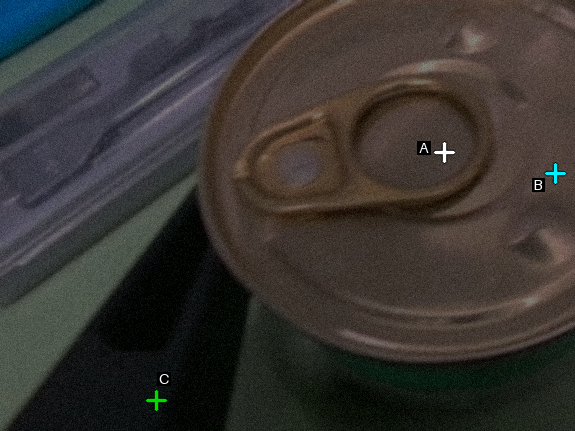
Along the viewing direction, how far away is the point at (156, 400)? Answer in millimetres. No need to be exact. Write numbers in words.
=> Eighty millimetres.
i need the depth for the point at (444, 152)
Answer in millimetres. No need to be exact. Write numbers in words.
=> Ninety-two millimetres.
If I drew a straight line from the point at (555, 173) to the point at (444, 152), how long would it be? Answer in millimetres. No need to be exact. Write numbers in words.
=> Sixteen millimetres.
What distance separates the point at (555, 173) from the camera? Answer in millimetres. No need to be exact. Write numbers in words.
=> Eighty-seven millimetres.
